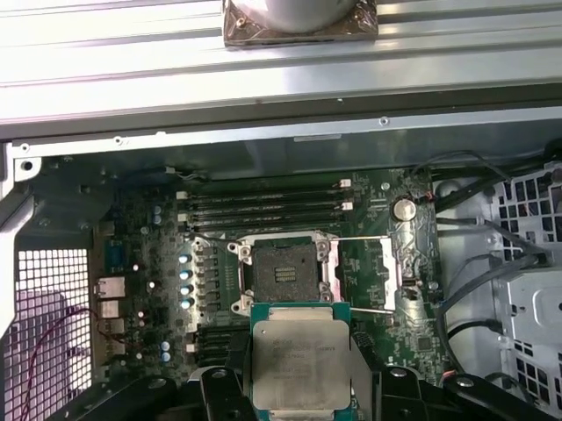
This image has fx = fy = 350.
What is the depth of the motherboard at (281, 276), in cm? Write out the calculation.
Real size ≈ 30.0 cm
Endpoints: (103, 276), (439, 276)
Size in the image = 439 - 103 = 336 px
Distance from the camera = focal length · real size / size in the image = 350 · 30.0 / 336 = 31.2 cm
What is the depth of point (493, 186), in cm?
33.1
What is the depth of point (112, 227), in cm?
30.2
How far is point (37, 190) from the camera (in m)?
0.199
